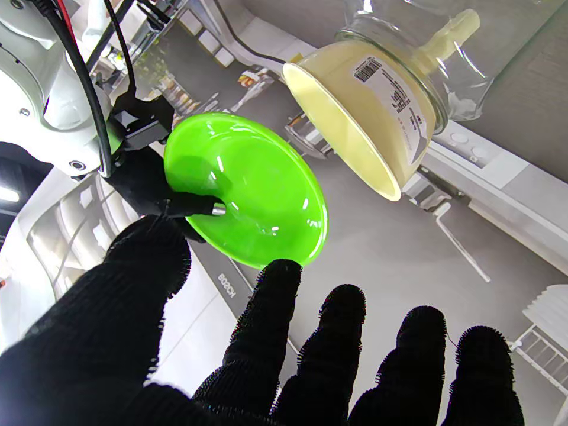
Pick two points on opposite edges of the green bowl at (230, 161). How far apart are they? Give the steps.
Real size ≈ 17.8 cm
Edges: (179, 124), (313, 258)
Size in pixels = sqrt((313 - 179)^2 + (258 - 124)^2) = 190 px
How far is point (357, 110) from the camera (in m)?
0.177
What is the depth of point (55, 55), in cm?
23.2
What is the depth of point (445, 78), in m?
0.183
